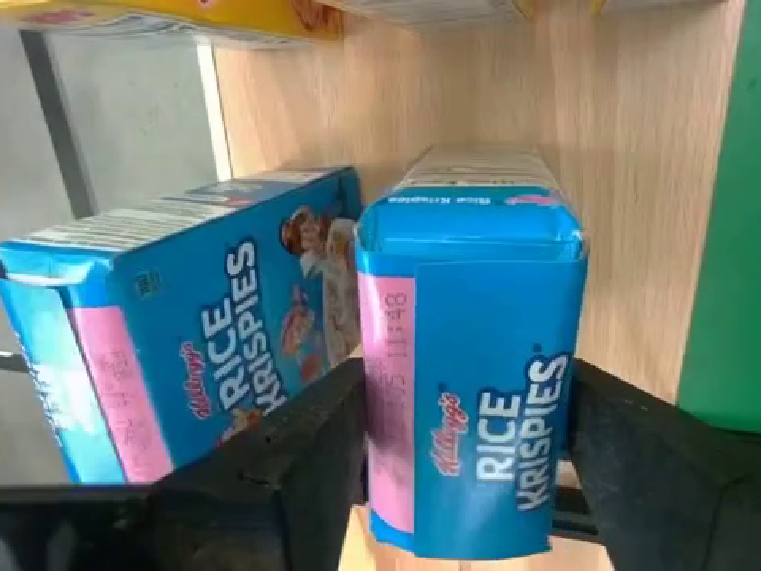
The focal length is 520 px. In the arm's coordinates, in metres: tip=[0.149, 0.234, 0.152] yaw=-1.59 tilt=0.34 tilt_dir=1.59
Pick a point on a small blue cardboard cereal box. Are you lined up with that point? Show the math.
Small blue cardboard cereal box: at (179, 298)
Where the gripper would land: (465, 379)
Offset right in the image ≈ -0.067 m
Offset up in the image ≈ 0.014 m
Image right, in the arm's axes = (cos(yaw), sin(yaw)) = (cos(-1.59), sin(-1.59)) = (-0.019, -1.000)
Image up, in the arm's axes = (-sin(yaw), cos(yaw)) = (1.000, -0.019)
Move = offset right * image right + offset up * image up = -0.067 * (-0.019, -1.000) + 0.014 * (1.000, -0.019) = (0.015, 0.067) m
New position = tip + move = (0.149, 0.234) + (0.015, 0.067) = (0.164, 0.301) m
Distance to move = sqrt(0.015^2 + 0.067^2) = 0.069 m
Lined up (within 0.02 m)? 0.069 >= 0.02, so no
